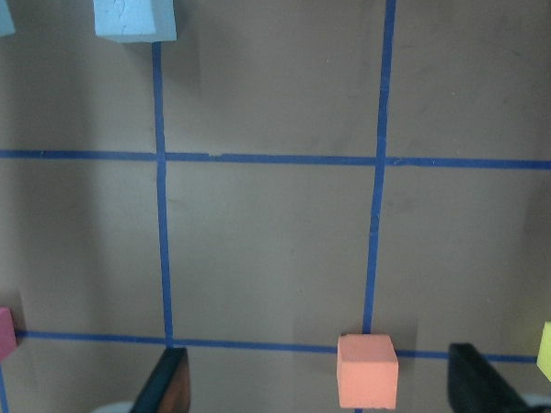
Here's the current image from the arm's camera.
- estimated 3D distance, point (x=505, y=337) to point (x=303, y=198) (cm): 29.5
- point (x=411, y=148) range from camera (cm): 45.8
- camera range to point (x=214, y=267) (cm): 51.5
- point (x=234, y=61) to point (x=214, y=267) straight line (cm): 23.7
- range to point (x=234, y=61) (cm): 45.2
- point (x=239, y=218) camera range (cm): 49.6
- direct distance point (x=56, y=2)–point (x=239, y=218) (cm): 30.2
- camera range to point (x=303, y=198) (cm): 48.3
